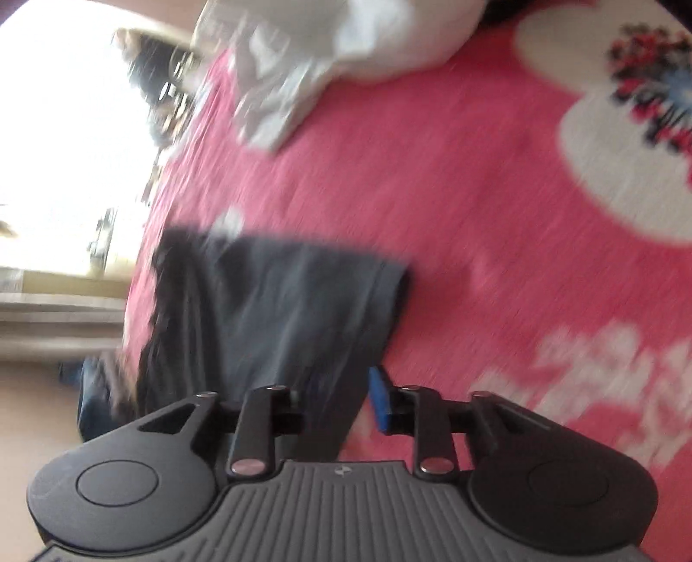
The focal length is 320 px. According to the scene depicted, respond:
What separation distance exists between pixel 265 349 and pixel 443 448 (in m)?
0.21

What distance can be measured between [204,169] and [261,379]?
345 mm

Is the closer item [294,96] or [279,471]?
[279,471]

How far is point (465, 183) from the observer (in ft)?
0.56

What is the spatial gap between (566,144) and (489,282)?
0.09 m

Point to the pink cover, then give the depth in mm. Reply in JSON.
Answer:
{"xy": [433, 182], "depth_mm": 183}

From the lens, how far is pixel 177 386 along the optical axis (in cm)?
40.6

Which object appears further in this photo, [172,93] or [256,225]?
[172,93]

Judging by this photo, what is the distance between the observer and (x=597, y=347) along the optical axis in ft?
0.38

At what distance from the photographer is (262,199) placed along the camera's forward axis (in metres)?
0.30

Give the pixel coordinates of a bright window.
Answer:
[65, 130]

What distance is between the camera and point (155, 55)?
1221 millimetres

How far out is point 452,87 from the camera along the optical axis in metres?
0.18

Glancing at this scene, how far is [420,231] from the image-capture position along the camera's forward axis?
0.19 meters

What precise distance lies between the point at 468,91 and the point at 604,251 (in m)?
0.13

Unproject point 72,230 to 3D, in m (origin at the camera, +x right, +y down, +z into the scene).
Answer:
(-2.103, -0.524, 1.769)

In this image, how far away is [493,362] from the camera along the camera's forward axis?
15.1 cm

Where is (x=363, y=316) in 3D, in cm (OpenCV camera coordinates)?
(1.1, 1.1, 19.7)

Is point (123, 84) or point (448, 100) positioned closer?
point (448, 100)
